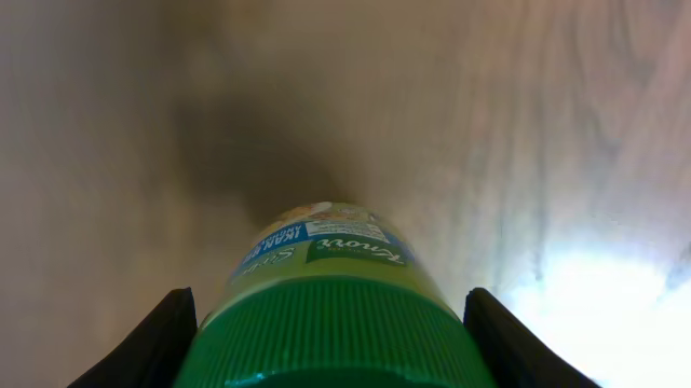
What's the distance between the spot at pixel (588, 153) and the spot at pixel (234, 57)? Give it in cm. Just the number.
16.6
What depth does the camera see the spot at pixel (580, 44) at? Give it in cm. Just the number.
14.7
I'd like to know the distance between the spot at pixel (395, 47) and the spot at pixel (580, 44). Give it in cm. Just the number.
7.8
